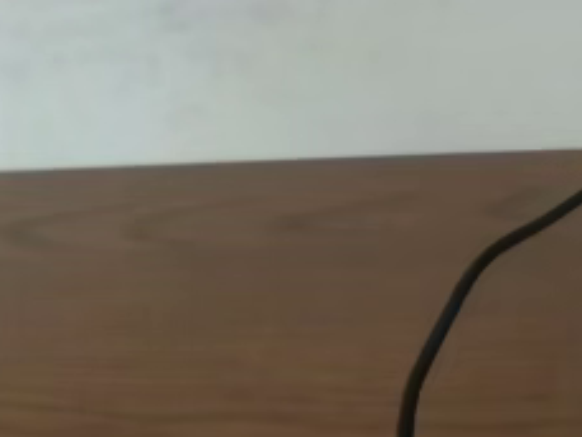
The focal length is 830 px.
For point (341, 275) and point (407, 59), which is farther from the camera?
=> point (407, 59)
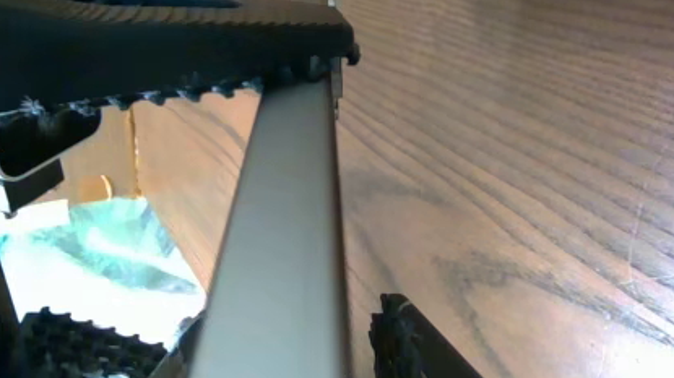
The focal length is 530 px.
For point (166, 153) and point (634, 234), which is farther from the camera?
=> point (166, 153)
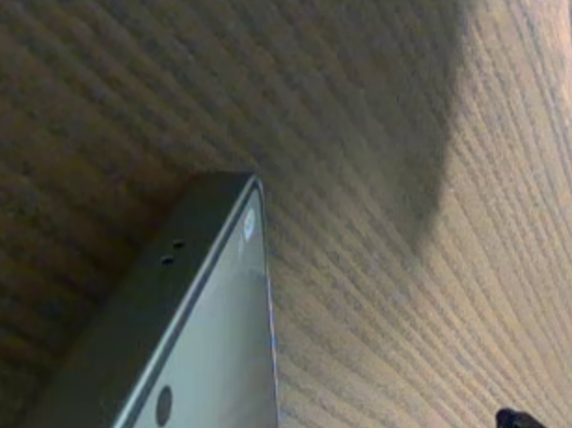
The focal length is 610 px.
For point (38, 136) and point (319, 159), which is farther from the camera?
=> point (319, 159)
